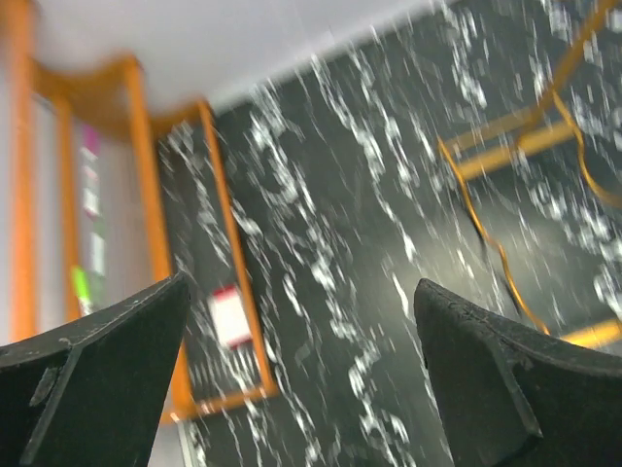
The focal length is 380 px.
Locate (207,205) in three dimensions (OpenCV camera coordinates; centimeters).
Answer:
(-15.7, -4.9, 62.2)

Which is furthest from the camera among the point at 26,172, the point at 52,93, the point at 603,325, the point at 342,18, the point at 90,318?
the point at 342,18

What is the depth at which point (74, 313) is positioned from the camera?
17.60 inches

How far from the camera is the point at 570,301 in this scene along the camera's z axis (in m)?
0.46

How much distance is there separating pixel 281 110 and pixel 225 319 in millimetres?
349

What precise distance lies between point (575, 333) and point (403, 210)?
0.25 m

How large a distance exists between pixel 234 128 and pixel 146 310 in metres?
0.58

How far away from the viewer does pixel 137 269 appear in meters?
0.59

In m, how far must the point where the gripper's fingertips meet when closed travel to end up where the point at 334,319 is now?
0.39

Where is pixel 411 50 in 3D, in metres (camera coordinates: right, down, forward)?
(0.172, -0.296, 0.603)

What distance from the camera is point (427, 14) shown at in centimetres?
61.3

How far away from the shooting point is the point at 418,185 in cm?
54.4

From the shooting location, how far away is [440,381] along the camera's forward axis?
118 mm

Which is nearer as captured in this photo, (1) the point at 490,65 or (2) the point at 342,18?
(1) the point at 490,65

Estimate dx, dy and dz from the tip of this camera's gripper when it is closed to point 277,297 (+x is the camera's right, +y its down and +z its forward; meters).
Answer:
(-0.037, 0.070, 0.405)

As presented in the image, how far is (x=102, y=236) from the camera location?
1.572 ft

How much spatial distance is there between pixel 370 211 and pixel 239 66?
0.33 meters

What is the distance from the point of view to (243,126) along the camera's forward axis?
2.121 feet

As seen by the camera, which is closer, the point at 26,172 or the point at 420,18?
the point at 26,172

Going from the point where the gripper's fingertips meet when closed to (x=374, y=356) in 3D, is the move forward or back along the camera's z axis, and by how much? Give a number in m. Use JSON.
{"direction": "forward", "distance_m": 0.350}

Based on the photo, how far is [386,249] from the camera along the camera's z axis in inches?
20.94

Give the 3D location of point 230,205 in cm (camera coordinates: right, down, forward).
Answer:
(-11.7, -4.8, 61.0)

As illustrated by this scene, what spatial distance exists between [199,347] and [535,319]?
451 millimetres

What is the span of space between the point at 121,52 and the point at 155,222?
266mm

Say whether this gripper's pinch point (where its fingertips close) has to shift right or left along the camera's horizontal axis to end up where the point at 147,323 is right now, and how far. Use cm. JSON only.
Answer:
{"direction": "left", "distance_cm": 4.4}

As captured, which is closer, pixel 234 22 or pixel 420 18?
pixel 234 22

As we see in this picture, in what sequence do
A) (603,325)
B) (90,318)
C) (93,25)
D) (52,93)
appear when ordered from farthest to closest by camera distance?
(52,93)
(93,25)
(603,325)
(90,318)
